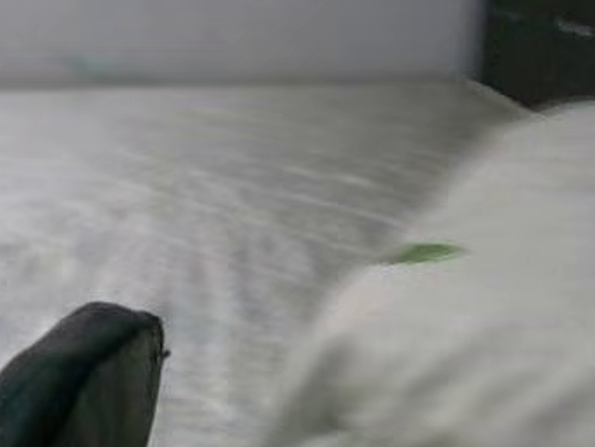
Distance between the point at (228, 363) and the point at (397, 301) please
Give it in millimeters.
213 millimeters
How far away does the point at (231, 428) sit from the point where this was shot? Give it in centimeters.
48.7 centimeters
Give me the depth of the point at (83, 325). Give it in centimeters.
8.7 centimeters
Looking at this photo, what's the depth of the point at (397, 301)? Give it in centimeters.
39.2 centimeters
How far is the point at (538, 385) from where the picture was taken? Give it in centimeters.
33.4 centimeters
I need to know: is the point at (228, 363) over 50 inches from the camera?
no
